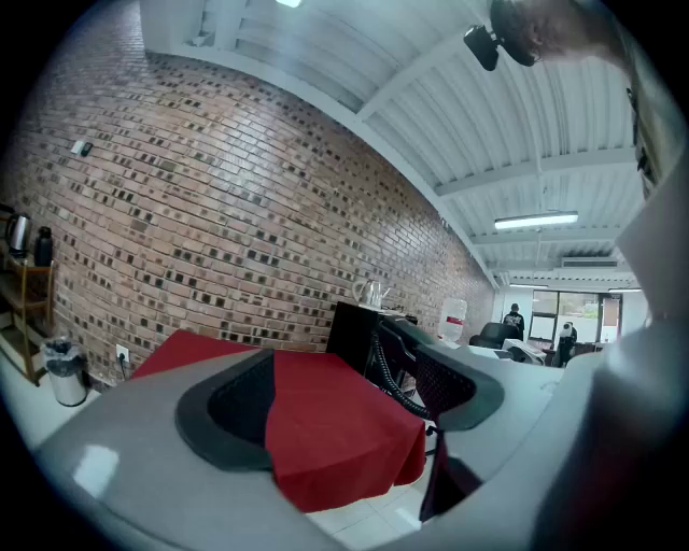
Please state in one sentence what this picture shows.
The picture is a wide-angle view of a room with a brick wall, a white beamed ceiling and a red cloth draped below the wall, with parts of a gripper in the foreground.
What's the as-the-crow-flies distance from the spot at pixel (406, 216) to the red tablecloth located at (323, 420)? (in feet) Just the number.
5.8
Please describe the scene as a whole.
The scene is a fisheye view of an office-like interior with a patterned brick wall and a white ribbed ceiling fitted with strip lights. A red cloth lies behind the dark, blurred jaws in the foreground, a small waste bin and a wooden shelf stand at the left, and a kettle rests on a black piece of furniture near the wall. In the background at the right, there are people near large windows, and part of another person's head appears at the top right.
